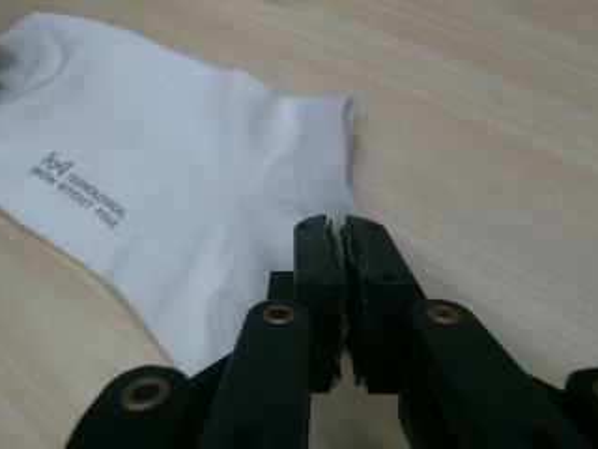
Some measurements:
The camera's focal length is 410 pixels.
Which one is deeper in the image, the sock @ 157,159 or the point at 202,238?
The sock @ 157,159
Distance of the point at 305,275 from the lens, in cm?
Roughly 7.6 centimetres
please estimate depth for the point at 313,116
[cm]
Roughly 12.7 centimetres
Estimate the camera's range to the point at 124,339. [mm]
Roughly 116 millimetres
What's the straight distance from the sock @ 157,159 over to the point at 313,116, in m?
Roughly 0.050 metres
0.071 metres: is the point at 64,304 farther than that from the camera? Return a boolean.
True
